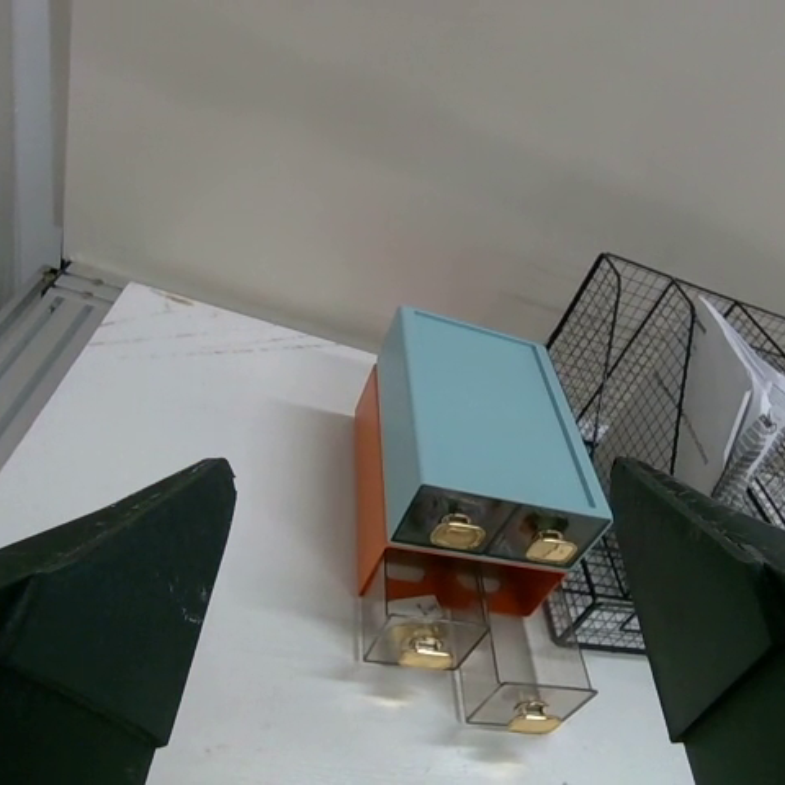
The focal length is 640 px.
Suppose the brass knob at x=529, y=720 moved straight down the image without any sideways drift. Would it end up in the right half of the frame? yes
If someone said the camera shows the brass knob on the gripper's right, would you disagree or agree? agree
